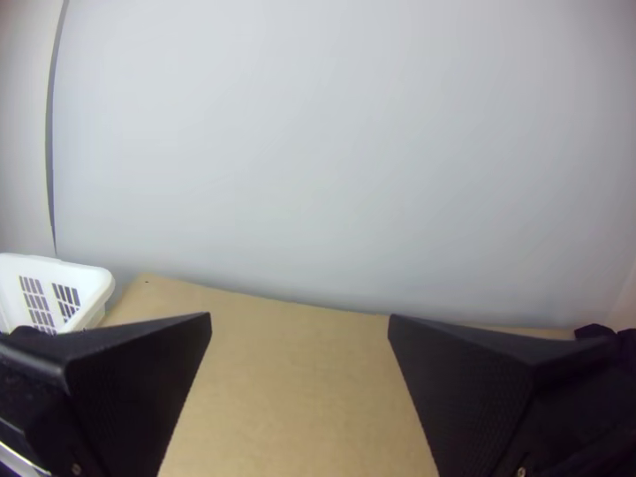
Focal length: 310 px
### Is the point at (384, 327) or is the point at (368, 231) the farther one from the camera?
the point at (368, 231)

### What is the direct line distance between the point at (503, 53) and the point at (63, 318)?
around 1.013 m

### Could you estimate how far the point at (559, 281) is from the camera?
around 0.654 m

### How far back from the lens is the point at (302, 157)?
around 0.528 m

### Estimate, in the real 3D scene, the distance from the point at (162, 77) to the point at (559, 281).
around 1.078 m

